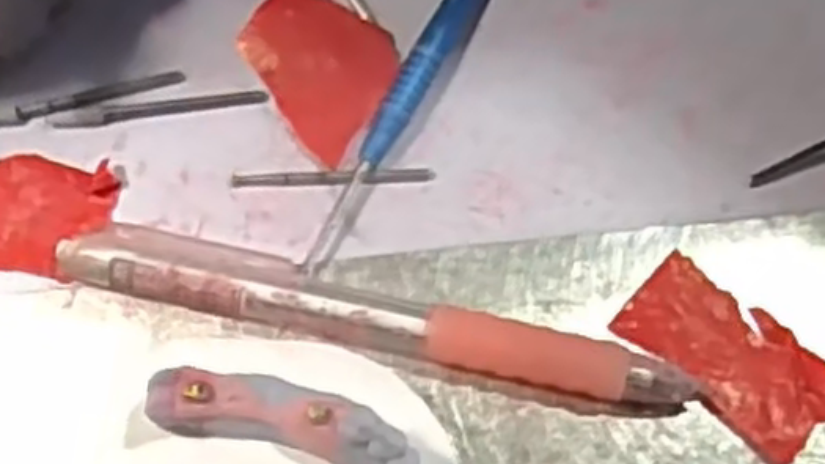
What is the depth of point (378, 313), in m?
0.23
